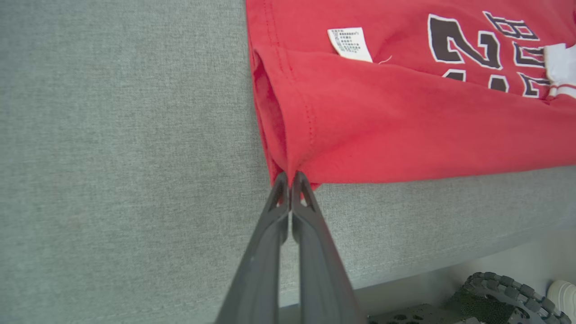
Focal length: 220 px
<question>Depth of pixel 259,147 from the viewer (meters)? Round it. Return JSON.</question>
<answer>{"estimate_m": 0.13}</answer>
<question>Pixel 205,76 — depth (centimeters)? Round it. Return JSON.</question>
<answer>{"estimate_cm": 13}</answer>
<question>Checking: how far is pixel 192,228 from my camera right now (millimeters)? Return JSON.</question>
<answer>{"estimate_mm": 123}</answer>
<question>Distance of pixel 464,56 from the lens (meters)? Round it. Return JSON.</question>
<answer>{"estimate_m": 0.17}</answer>
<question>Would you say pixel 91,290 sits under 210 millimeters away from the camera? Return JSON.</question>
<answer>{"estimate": true}</answer>
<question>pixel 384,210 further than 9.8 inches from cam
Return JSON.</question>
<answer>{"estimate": false}</answer>
